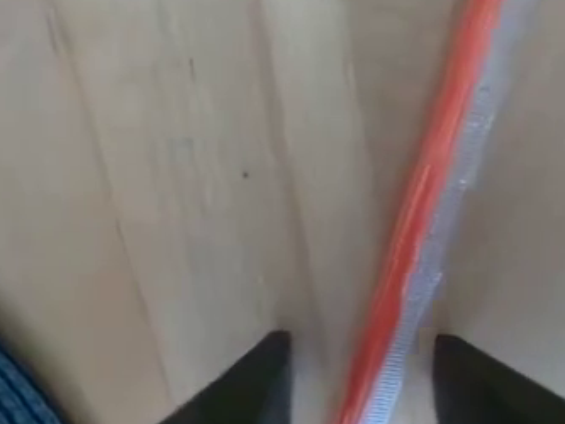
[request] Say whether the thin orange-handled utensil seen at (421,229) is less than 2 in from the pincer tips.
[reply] yes
